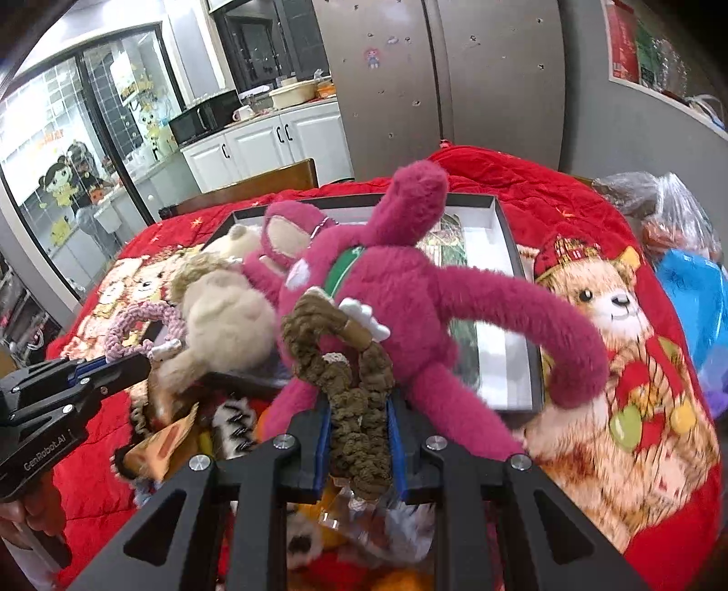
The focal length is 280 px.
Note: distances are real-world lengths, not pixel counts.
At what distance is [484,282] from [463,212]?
181 millimetres

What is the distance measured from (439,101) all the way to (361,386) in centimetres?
110.6

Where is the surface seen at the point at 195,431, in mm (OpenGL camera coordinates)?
(-96, -70, -135)

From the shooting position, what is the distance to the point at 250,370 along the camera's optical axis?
0.518ft

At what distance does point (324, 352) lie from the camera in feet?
0.349

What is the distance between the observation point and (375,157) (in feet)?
3.429

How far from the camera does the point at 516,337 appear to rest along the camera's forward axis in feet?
0.532

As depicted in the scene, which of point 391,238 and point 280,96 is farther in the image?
point 280,96

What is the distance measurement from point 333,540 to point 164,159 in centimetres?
247.9

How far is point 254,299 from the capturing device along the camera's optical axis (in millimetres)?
156

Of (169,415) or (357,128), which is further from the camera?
(357,128)

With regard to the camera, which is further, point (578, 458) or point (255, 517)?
point (578, 458)

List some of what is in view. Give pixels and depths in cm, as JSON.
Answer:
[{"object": "brown scrunchie", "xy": [360, 400], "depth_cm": 9.7}]

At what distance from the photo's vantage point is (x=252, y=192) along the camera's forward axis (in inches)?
20.70

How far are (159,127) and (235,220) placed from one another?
2118mm

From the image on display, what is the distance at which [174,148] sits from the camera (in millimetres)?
1593

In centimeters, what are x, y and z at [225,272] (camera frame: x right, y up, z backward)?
(-8.3, 2.6, -15.9)

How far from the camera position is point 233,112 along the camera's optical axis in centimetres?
142.2
